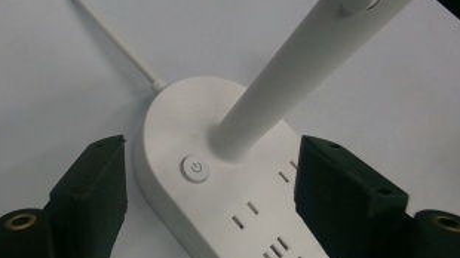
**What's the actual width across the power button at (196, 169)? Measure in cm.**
About 1.6 cm

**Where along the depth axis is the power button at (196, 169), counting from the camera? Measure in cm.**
About 17.3 cm

